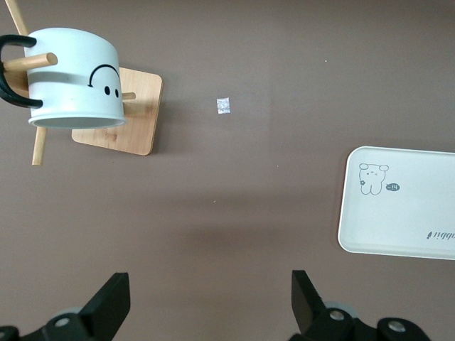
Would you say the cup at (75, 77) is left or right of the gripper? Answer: Left for the cup at (75, 77).
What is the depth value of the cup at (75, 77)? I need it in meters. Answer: It's about 0.266 m away.
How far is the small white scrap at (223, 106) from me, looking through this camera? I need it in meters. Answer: Roughly 0.549 m from the viewpoint.
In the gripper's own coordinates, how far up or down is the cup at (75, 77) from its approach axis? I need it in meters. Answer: Nudge it 0.146 m up.
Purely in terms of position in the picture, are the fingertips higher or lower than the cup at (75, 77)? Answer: The fingertips are lower in the picture.
